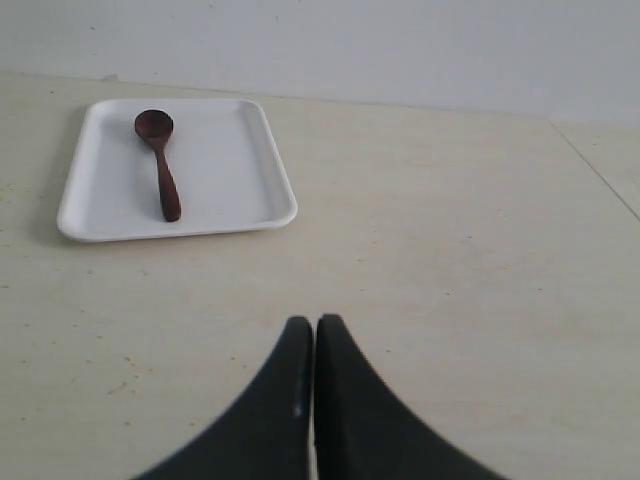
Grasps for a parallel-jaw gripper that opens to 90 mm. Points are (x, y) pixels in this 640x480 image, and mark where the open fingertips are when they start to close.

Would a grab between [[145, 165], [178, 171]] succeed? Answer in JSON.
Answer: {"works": true}

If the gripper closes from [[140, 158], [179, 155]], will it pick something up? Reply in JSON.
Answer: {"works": true}

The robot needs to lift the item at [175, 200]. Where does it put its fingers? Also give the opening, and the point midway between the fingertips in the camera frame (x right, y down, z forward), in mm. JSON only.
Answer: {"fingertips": [[145, 166], [179, 165]], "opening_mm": 32, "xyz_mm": [-154, -53, 488]}

